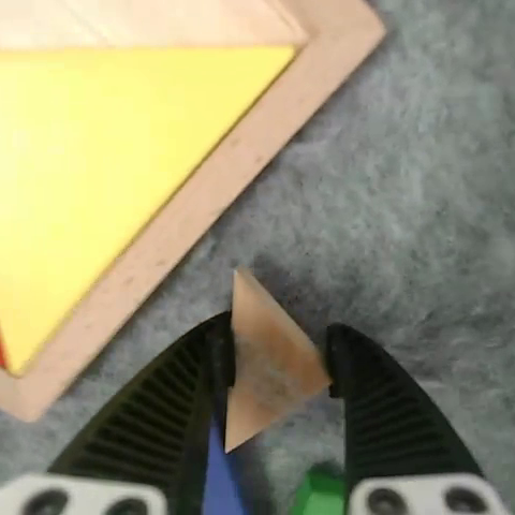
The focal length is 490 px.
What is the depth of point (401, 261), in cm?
13.8
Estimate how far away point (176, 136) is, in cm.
12.1
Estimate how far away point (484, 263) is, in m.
0.139
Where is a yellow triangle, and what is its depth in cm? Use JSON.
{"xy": [74, 142], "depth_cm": 12.0}
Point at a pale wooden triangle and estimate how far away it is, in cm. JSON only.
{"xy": [281, 372], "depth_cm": 12.1}
